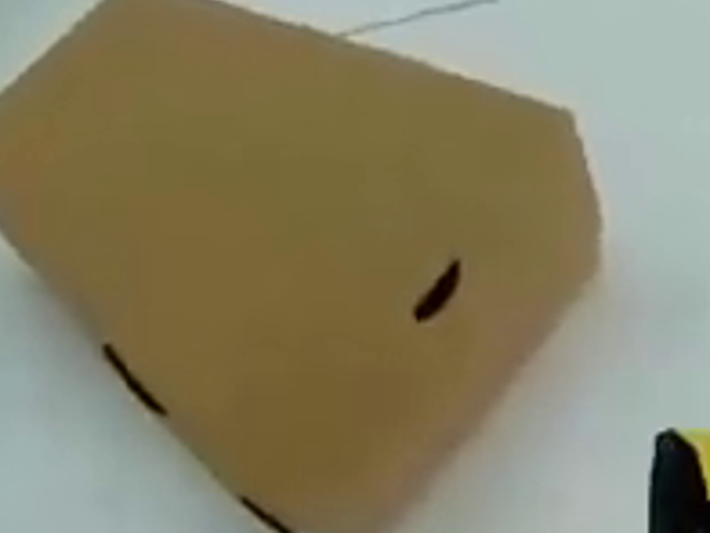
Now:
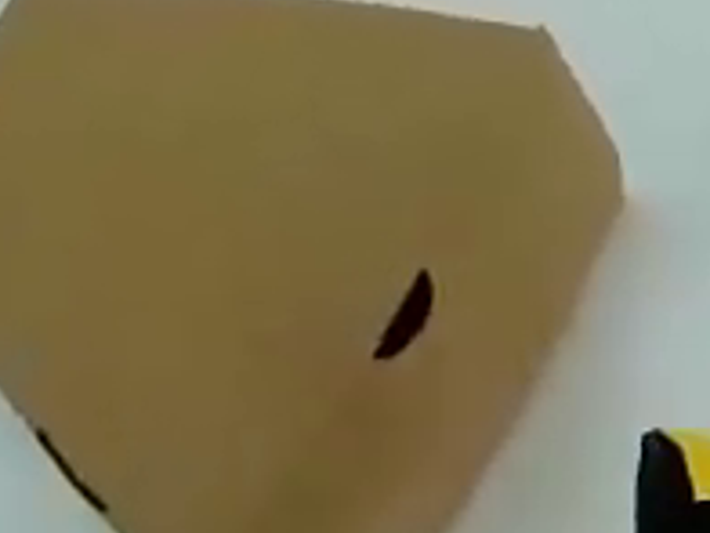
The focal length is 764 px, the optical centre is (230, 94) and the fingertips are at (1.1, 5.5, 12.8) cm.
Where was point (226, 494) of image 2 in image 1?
[268, 410]
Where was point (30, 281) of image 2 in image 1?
[105, 229]
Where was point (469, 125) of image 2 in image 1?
[501, 167]
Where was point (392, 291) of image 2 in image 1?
[426, 272]
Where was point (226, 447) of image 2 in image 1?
[272, 376]
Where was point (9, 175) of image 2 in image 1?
[90, 144]
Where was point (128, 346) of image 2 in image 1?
[195, 289]
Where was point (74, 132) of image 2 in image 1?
[159, 120]
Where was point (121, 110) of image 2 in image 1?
[208, 110]
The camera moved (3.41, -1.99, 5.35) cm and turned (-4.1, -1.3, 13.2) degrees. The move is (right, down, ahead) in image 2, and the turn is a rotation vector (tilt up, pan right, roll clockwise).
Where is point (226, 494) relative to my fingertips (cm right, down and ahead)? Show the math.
In image 1: (268, 410)
Lens distortion: too large to triangulate
Estimated depth: about 14.9 cm
Right of the camera: about -0.1 cm
Down from the camera: about 8.7 cm
Offset = (right, down, depth) - fingertips = (-0.1, 8.7, 14.9) - (1.1, 5.5, 12.8) = (-1.2, 3.2, 2.1) cm
Between the fingers? no
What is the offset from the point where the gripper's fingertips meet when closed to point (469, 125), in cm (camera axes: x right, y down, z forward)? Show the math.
In image 1: (501, 167)
Lens distortion: small
With the camera's turn undone = (501, 167) rotated by (4.1, 1.3, -13.2) degrees = (523, 47)
Parallax in y = 47 - 125 = -78 px
Pixels from centre = 47 - 94 = -47 px
Depth = (focal length * move down - pixels from centre * move ahead) / parallax = (764 * (-1.99) - (-47) * 5.35) / (-78) = (-1520.36 - (-251.45)) / (-78) = -1268.91 / (-78) = 16.3 cm
Right of the camera: about 5.3 cm
Down from the camera: about 0.7 cm
Offset = (right, down, depth) - fingertips = (5.3, 0.7, 16.3) - (1.1, 5.5, 12.8) = (4.2, -4.8, 3.5) cm
Between the fingers? no
